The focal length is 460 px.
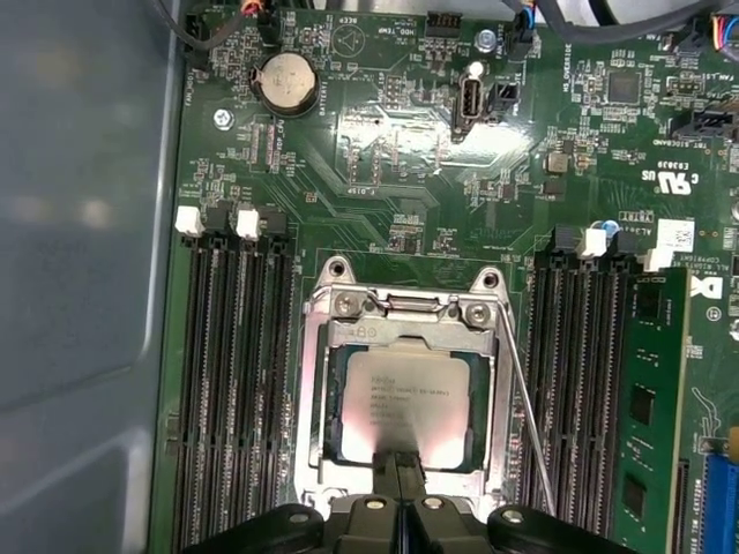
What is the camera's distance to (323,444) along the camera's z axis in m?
0.163

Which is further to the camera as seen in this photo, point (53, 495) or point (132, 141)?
point (132, 141)

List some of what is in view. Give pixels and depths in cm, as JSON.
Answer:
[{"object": "cpu", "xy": [407, 404], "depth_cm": 15.9}, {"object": "green memory stick", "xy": [647, 392], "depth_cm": 14.6}, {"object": "coin battery", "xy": [284, 83], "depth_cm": 16.3}, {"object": "socket", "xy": [314, 381], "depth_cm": 16.5}, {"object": "motherboard", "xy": [381, 173], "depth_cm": 16.8}]

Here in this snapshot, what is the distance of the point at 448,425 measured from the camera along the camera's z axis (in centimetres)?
15.9

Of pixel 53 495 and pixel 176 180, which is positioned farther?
pixel 176 180

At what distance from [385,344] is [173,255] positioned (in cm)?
8.4

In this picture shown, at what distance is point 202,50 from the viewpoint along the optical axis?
15.6 cm

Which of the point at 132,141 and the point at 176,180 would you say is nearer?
the point at 132,141

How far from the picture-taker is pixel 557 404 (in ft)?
0.535

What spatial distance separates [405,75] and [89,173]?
0.111m

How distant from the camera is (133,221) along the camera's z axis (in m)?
0.148

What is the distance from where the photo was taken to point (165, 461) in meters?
0.167

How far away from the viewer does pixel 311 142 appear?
0.554ft

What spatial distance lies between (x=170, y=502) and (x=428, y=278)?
12.6 cm

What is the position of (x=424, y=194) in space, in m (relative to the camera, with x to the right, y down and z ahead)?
(0.021, -0.032, 0.168)

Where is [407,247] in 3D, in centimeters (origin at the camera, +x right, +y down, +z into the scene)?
(1.5, -1.2, 16.8)

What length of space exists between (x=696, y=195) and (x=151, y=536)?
0.776ft

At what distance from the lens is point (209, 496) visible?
16.7 centimetres
